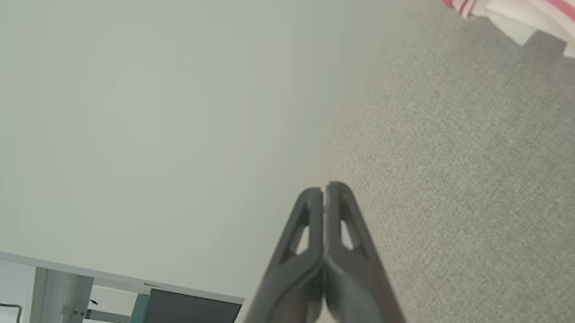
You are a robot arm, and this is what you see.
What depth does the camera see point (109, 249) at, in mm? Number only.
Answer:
865
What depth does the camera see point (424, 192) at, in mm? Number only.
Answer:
245
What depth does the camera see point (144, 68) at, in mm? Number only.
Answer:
701
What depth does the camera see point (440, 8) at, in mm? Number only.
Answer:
285
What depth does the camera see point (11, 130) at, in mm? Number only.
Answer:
725
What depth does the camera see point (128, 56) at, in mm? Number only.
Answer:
688
